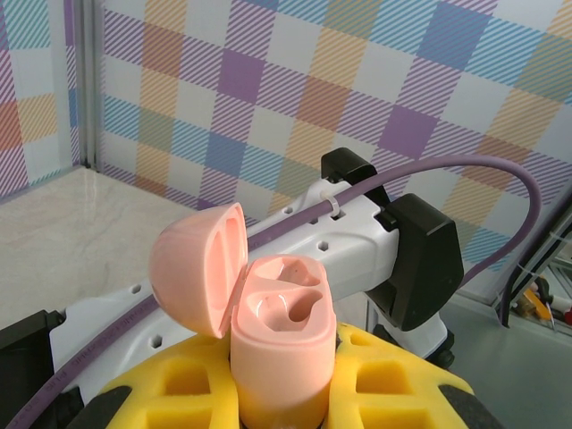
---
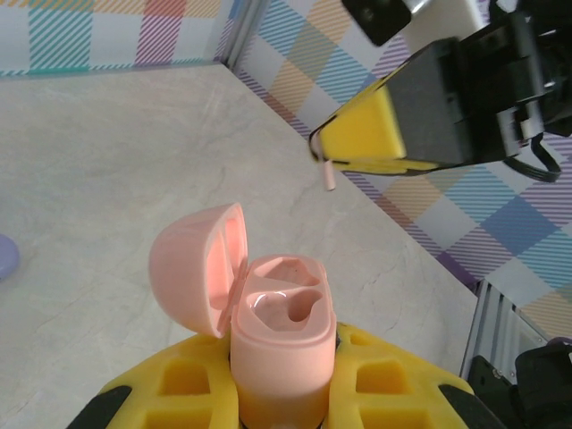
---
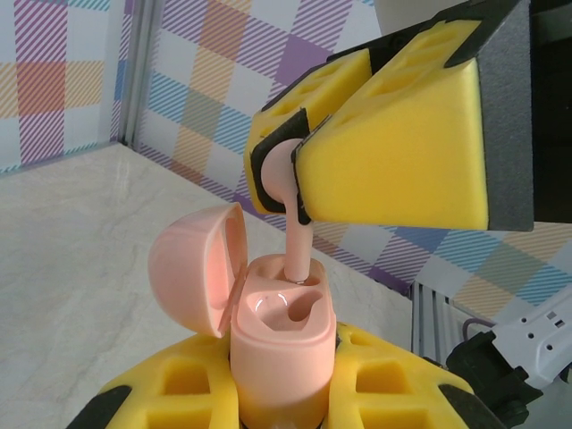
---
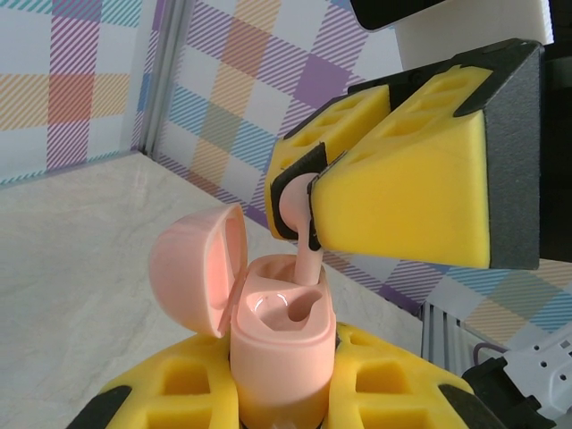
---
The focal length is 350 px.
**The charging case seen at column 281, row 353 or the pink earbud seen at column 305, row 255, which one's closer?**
the charging case

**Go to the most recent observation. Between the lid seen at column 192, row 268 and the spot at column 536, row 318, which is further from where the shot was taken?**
the spot at column 536, row 318

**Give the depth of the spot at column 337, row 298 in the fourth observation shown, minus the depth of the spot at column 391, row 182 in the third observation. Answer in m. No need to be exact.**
0.57 metres

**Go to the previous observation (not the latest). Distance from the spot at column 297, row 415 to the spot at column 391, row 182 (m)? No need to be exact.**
approx. 0.05 metres

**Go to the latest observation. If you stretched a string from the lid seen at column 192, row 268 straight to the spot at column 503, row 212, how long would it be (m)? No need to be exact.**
approx. 0.07 metres

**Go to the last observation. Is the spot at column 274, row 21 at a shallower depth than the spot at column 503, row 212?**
no

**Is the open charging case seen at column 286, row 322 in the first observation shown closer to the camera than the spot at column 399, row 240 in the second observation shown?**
yes

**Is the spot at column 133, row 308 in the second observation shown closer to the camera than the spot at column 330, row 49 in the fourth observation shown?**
yes

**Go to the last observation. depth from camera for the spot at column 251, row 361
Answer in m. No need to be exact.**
approx. 0.06 metres

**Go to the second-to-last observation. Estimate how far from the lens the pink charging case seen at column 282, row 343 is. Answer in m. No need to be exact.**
approx. 0.06 metres

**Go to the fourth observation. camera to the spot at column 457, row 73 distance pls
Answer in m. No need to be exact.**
approx. 0.10 metres

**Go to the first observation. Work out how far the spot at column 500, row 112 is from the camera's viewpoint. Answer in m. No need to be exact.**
approx. 0.63 metres

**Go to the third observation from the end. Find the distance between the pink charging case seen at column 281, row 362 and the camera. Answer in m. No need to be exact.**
approx. 0.06 metres

